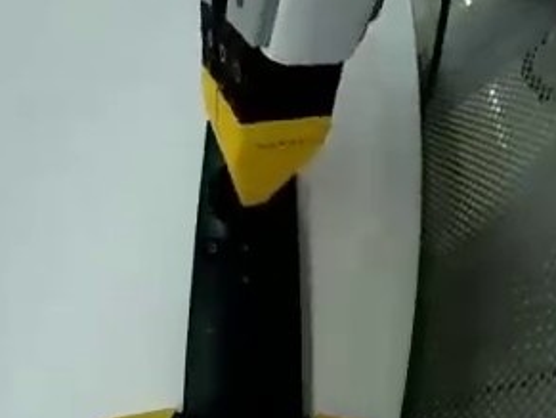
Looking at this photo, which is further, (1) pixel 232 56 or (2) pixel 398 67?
(2) pixel 398 67

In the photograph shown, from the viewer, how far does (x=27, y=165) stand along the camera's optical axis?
0.569 feet

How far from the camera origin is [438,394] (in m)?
0.141

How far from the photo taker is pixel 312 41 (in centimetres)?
7.9

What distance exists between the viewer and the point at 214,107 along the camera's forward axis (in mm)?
128

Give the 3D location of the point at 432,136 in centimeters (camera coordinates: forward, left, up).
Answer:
(20.4, -8.4, 3.9)

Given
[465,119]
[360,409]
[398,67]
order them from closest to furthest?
[360,409] < [465,119] < [398,67]

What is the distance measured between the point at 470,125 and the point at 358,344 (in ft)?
0.413

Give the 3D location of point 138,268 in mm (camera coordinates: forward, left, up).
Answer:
(153, 55, -24)

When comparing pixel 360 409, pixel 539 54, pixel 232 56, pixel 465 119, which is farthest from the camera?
pixel 465 119

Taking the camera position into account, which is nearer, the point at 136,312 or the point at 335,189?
the point at 136,312

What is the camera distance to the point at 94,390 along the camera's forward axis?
0.415ft

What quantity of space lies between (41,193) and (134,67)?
92 millimetres

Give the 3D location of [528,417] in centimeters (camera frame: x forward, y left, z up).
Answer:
(11.5, -9.5, -7.6)

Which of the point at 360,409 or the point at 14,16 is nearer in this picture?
the point at 360,409

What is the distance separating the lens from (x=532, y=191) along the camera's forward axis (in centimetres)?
15.1

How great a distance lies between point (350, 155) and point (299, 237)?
51mm

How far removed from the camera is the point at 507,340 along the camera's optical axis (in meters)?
0.136

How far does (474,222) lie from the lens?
17.0cm

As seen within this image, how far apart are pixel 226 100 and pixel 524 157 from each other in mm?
136

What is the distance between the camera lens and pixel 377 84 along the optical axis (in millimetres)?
214

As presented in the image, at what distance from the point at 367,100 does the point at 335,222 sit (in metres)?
0.078

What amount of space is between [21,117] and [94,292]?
0.390 feet
